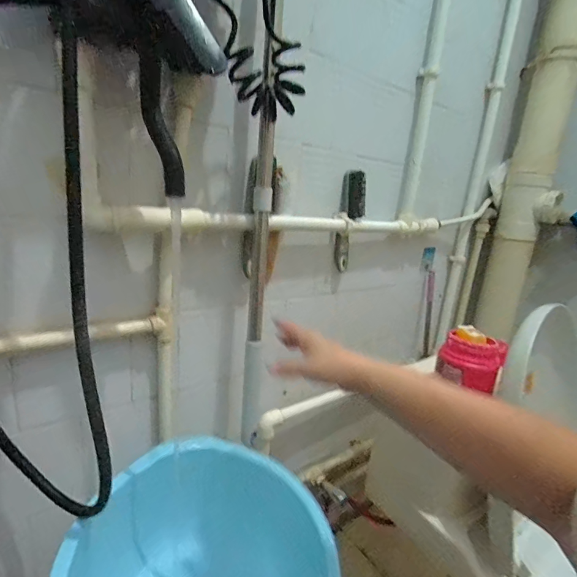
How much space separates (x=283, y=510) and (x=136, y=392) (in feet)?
1.01

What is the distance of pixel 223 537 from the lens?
1.941 ft

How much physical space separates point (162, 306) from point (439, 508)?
60.5 centimetres

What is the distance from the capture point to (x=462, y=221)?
105.2cm

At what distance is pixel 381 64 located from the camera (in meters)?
0.81

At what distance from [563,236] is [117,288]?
4.038 ft

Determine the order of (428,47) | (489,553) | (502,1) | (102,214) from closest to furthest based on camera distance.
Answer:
(102,214)
(489,553)
(428,47)
(502,1)

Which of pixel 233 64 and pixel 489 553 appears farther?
pixel 489 553

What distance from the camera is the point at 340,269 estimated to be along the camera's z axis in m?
0.80

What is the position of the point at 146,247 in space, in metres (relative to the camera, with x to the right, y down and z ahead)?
(-0.214, -0.061, 0.541)

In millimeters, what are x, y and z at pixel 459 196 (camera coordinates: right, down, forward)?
(540, -290, 1140)

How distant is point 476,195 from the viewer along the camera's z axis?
3.588 ft

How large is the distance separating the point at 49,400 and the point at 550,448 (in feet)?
2.02

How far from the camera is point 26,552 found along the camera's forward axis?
55.0 cm

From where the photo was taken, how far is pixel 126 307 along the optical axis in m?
0.54

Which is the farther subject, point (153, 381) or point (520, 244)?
point (520, 244)

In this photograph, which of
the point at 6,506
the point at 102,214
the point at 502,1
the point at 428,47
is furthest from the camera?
the point at 502,1

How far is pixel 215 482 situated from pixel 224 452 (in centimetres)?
5.2

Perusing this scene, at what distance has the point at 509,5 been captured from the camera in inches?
36.43

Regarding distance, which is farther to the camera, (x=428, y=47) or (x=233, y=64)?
(x=428, y=47)

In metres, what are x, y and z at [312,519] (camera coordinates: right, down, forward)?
(0.037, 0.359, 0.559)

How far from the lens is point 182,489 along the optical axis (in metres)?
0.59

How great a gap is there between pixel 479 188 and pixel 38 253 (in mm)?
1150
